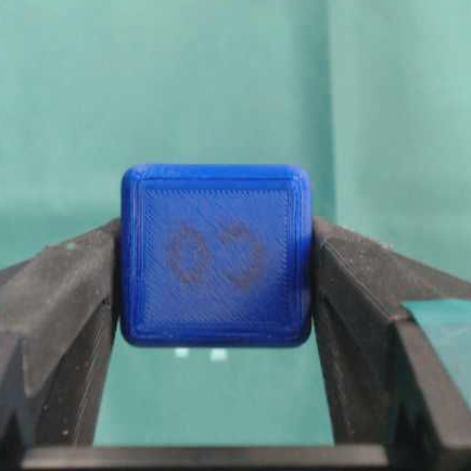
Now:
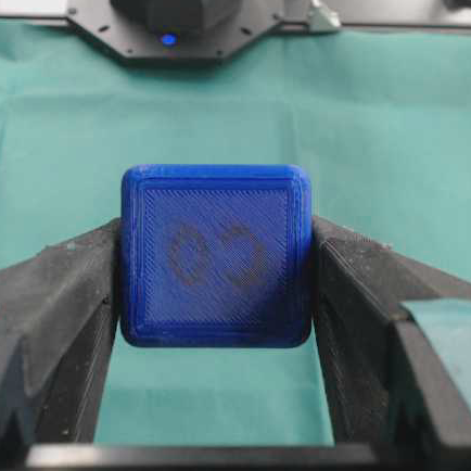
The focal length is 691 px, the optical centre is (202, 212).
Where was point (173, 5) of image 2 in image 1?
out of view
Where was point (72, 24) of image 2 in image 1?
out of view
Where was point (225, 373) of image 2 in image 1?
hidden
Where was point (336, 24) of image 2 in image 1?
out of view
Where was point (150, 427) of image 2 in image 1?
hidden
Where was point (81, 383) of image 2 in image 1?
on the gripper
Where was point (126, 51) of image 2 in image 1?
out of view
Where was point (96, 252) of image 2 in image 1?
on the gripper
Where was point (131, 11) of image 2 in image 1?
out of view
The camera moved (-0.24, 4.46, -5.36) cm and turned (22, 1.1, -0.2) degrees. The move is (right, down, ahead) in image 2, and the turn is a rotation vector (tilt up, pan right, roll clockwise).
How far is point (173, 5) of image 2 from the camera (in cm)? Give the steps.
Match in image 1: out of view, so can't triangulate
Depth ~ 58.7 cm
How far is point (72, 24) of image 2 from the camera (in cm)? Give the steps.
Match in image 1: out of view, so can't triangulate
Depth ~ 61.5 cm
